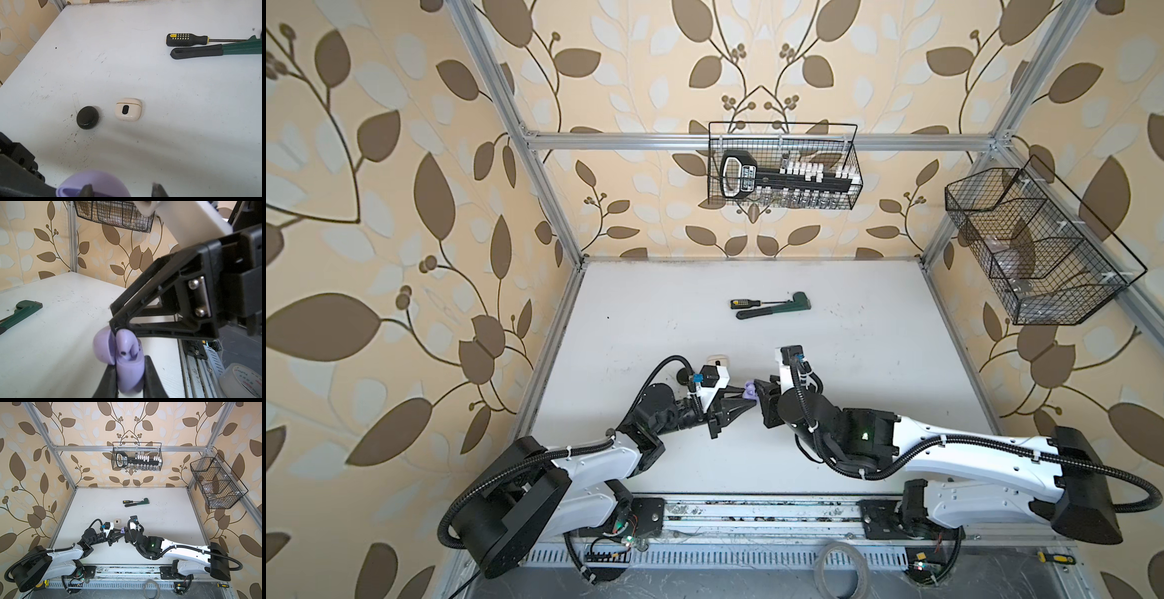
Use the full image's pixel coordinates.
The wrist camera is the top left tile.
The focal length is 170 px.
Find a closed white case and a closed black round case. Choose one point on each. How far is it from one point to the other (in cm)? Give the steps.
Closed white case: at (128, 110), depth ≈ 33.5 cm
Closed black round case: at (88, 117), depth ≈ 35.7 cm
Offset across the image ≈ 8.4 cm
Depth offset = 35.7 - 33.5 = 2.2 cm
Total distance = √(offset across the image² + depth offset²) = √(8.4² + 2.2²) = 8.7 cm
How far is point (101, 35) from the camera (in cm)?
53.6
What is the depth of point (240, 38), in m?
0.382
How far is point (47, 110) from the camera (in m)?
0.427
